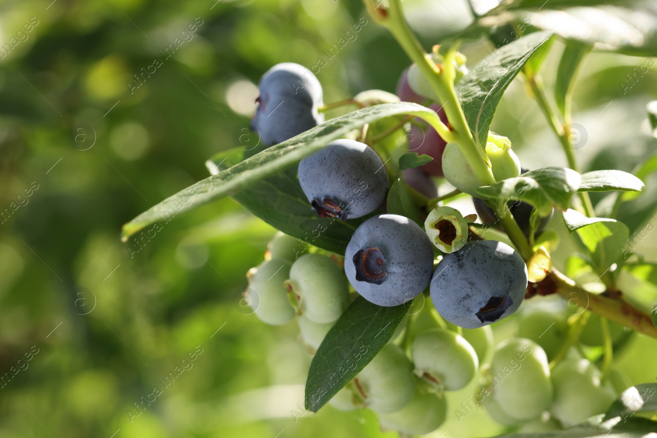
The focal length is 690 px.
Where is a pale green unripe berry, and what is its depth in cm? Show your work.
Location: (520, 379)
Edges: (513, 338), (526, 420)
Span in the image = √((526 − 513)² + (420 − 338)²) = 83 px
Real span ≈ 1.5 cm
Distance = focal length × real span / span in the image = 690 × 1.5 / 83 = 12.5 cm
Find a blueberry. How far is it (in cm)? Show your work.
Location: (479, 283)
Edges: (433, 305), (524, 262)
Span in the image = √((524 − 433)² + (305 − 262)²) = 101 px
Real span ≈ 1.4 cm
Distance = focal length × real span / span in the image = 690 × 1.4 / 101 = 9.6 cm
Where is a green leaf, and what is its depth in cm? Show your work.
Location: (267, 162)
Edges: (122, 230), (416, 104)
Span in the image = √((416 − 122)² + (230 − 104)²) = 320 px
Real span ≈ 4.1 cm
Distance = focal length × real span / span in the image = 690 × 4.1 / 320 = 8.8 cm
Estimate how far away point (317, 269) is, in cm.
11.5
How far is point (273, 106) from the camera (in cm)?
12.6
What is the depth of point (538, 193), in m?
0.090
